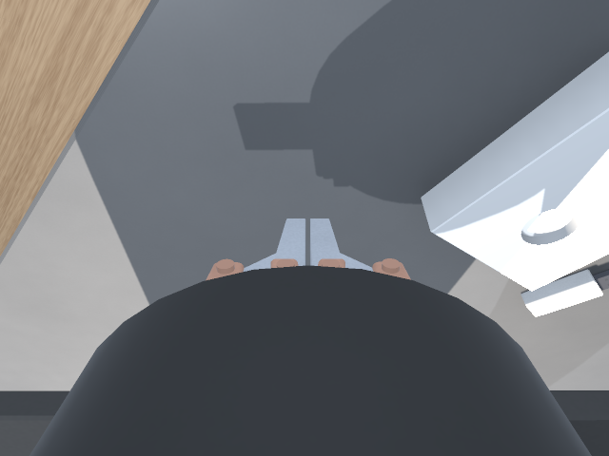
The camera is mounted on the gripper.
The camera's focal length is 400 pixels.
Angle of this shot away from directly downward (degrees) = 47
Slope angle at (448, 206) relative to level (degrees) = 90
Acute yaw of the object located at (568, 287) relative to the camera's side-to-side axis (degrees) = 42
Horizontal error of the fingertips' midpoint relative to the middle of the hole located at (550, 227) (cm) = 10.1
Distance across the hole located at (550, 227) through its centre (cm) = 2.2
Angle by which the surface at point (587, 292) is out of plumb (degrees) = 89
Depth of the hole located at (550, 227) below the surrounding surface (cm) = 0.5
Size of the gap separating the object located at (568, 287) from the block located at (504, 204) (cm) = 3.5
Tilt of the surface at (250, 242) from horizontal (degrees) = 0
